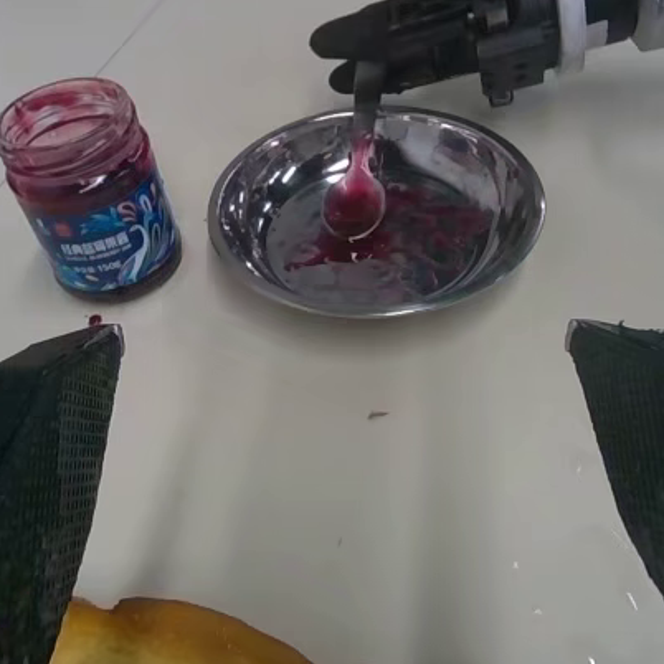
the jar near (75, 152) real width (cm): 5.3
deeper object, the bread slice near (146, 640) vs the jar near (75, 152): jar
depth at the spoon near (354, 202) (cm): 29.6
